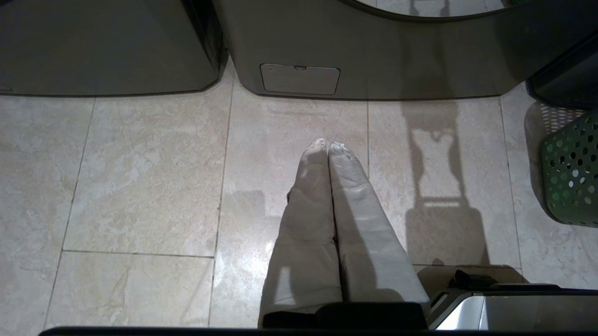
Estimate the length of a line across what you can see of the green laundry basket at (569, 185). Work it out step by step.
Physical span ≈ 20.9 cm
Edge pixels: (569, 123), (569, 223)
Span in pixels = 223 - 123 = 100 px
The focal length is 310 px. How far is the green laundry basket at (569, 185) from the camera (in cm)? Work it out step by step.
Depth = focal length * physical span / span in pixels = 310 * 20.9 / 100 = 64.8 cm
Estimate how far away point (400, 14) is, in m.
0.45
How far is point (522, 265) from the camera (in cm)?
65.7
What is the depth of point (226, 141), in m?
0.73
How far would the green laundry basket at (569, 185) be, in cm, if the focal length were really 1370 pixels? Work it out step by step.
Depth = focal length * physical span / span in pixels = 1370 * 20.9 / 100 = 286.3 cm
